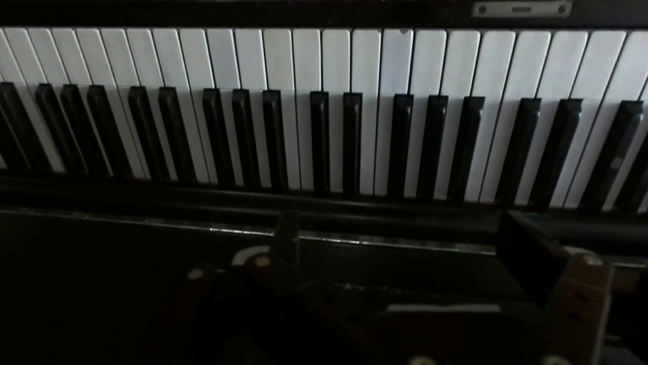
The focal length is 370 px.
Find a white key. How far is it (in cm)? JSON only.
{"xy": [568, 42], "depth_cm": 26.2}
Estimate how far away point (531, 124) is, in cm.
28.6
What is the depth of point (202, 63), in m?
0.313
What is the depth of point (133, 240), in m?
0.349
